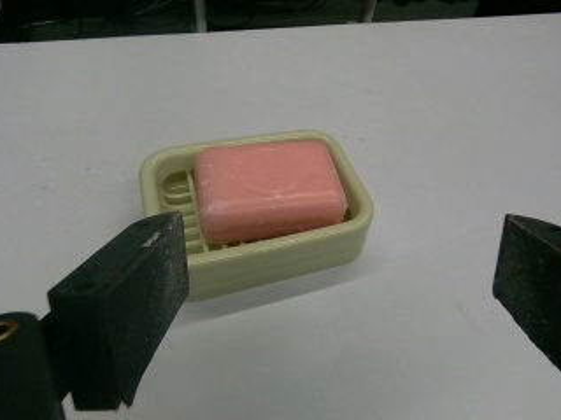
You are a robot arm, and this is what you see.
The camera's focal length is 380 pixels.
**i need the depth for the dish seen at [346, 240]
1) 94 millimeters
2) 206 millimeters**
2) 206 millimeters

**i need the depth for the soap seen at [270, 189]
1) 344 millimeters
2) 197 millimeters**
2) 197 millimeters

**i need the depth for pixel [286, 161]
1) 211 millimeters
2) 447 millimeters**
1) 211 millimeters

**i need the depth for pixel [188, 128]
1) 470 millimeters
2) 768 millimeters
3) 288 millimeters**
3) 288 millimeters

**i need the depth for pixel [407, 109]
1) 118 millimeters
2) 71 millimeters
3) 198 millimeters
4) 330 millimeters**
4) 330 millimeters

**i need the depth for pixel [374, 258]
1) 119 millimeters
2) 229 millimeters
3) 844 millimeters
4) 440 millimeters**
2) 229 millimeters

